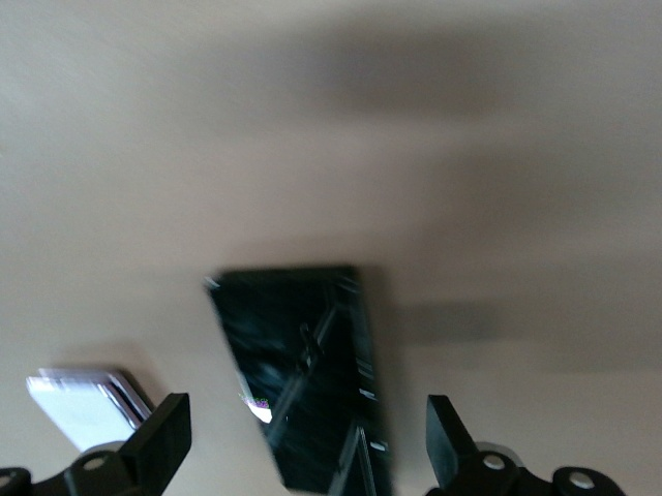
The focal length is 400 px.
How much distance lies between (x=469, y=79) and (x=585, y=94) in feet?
0.116

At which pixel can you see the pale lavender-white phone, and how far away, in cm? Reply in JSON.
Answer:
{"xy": [84, 405], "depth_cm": 25.9}

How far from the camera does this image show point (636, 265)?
14.5cm

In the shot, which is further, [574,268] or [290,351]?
[290,351]

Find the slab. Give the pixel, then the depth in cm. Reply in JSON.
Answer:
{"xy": [300, 372], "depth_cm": 20.2}

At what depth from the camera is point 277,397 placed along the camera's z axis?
0.710ft

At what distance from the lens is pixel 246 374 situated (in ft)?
0.698

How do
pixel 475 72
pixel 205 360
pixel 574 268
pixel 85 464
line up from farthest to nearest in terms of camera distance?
pixel 205 360
pixel 574 268
pixel 475 72
pixel 85 464

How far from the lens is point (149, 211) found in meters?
0.187

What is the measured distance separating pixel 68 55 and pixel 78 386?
7.75 inches

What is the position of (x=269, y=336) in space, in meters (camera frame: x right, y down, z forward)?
(-0.031, 0.041, 0.194)

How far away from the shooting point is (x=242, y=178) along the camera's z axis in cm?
16.6

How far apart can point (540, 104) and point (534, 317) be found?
0.283ft

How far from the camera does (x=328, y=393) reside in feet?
0.672

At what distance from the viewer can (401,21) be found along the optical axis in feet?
0.405

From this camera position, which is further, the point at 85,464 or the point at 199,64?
the point at 199,64

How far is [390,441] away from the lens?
0.760 ft

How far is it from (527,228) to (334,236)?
0.075 meters

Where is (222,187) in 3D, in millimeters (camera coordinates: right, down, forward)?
(-47, -28, 170)
